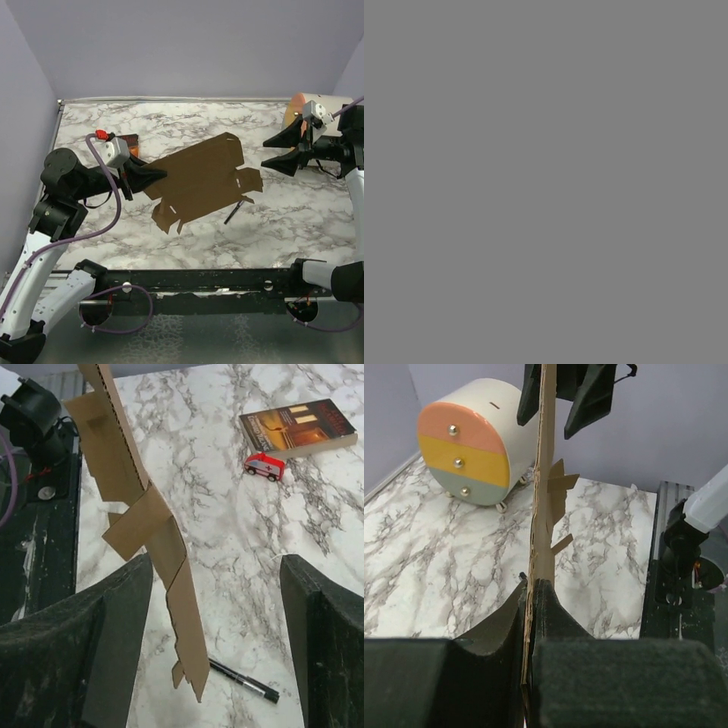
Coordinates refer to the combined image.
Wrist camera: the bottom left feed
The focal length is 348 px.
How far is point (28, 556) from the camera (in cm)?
53.7
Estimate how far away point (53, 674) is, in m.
0.07
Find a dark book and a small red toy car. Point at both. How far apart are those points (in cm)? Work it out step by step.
Dark book: pixel (298, 426), depth ≈ 66.4 cm
Small red toy car: pixel (264, 465), depth ≈ 59.8 cm
Gap across the image ≈ 11.1 cm
Depth gap = 66.4 - 59.8 = 6.6 cm
Total distance = sqrt(gap across the image^2 + depth gap^2) = sqrt(11.1^2 + 6.6^2) = 12.9 cm
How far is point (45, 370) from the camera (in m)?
0.80
